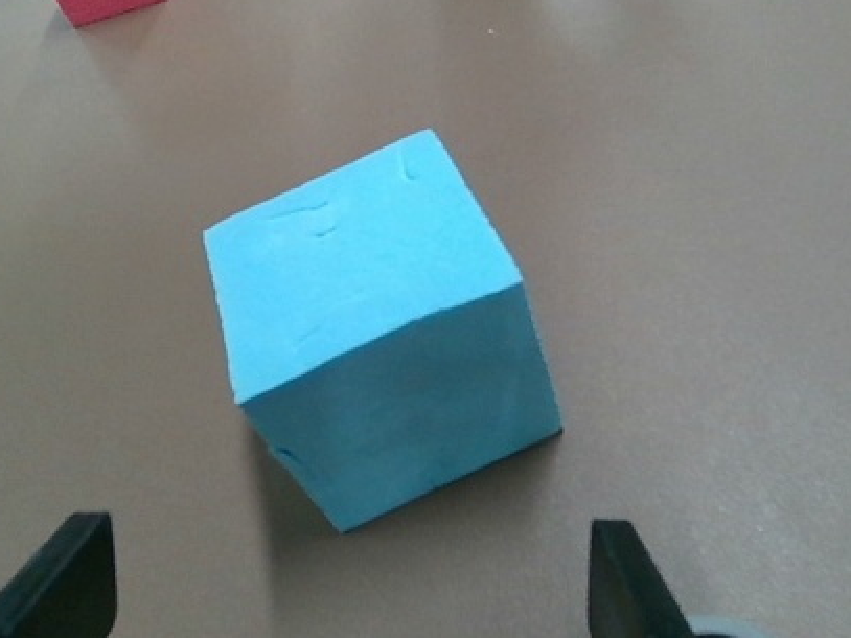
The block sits 4 cm from the gripper's fingertips.
